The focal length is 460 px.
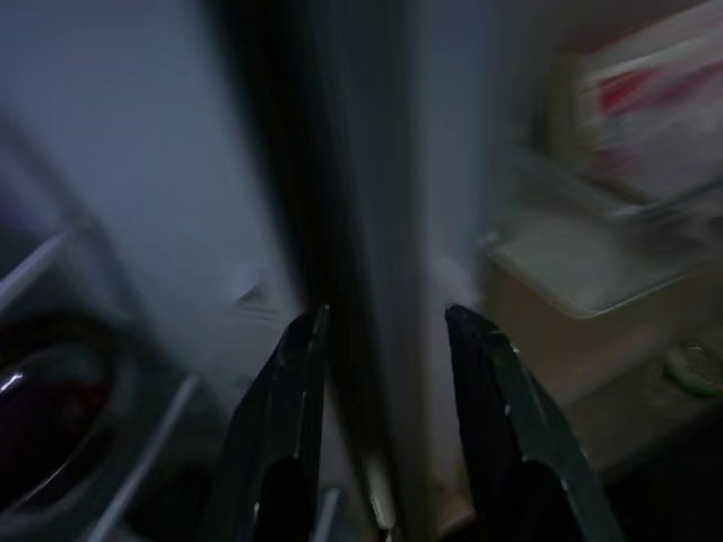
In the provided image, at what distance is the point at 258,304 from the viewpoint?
256mm

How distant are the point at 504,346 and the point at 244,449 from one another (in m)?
0.049

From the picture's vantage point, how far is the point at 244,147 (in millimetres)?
186

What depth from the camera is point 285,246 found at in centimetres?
22.5

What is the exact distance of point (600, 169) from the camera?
216mm

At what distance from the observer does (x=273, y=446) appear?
0.219 ft

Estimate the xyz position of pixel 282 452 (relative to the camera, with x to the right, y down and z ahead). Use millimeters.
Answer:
(-12, 26, 66)

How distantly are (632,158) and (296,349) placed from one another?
0.201 meters

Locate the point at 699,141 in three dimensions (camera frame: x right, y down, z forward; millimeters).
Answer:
(160, -60, 215)

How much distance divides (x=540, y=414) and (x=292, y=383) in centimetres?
4.0

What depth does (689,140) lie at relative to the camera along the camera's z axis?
0.214 m

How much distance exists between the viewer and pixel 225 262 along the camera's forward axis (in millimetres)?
236

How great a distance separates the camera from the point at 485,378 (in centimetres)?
8.1

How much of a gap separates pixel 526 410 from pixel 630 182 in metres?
0.192

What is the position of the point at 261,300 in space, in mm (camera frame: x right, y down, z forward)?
(-56, 18, 255)

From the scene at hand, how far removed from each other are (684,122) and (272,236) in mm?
200

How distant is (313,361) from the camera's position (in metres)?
0.084
